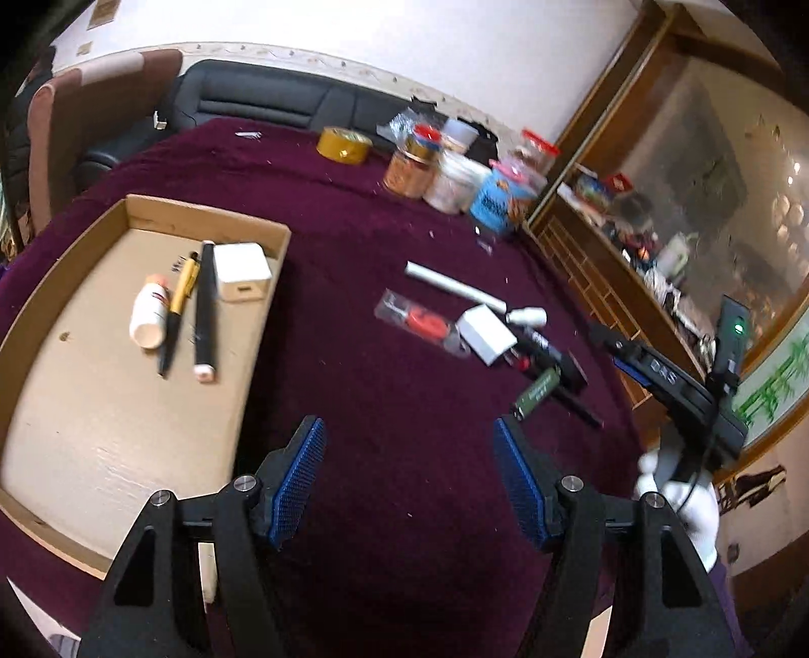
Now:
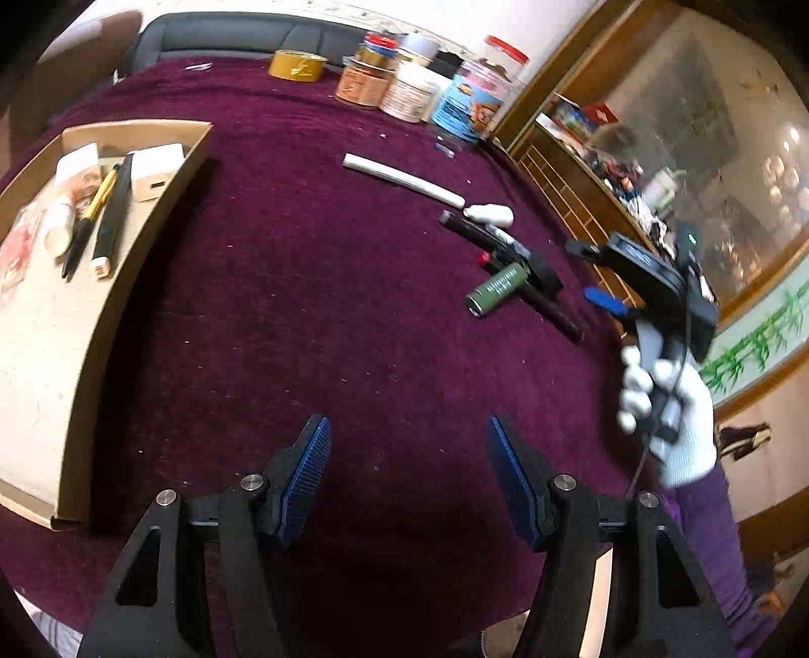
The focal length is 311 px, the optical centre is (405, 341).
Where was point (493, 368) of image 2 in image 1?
hidden
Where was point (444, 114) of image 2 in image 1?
[482, 207]
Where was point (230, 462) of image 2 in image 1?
[346, 545]
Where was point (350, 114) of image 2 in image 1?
[400, 209]
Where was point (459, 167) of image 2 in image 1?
[498, 266]
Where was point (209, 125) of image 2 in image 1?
[287, 229]
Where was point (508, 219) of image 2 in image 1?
[542, 320]
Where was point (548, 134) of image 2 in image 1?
[569, 206]
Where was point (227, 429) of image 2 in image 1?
[343, 521]
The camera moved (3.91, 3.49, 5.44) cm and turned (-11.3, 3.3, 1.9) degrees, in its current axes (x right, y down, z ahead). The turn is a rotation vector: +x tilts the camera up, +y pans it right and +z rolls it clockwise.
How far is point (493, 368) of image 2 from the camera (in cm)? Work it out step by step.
In image 1: hidden, so can't triangulate
Depth by eye ≈ 22.4 cm
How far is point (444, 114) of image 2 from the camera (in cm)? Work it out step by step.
In image 1: (482, 207)
Lens distortion: too large to triangulate
Depth by eye ≈ 41.6 cm
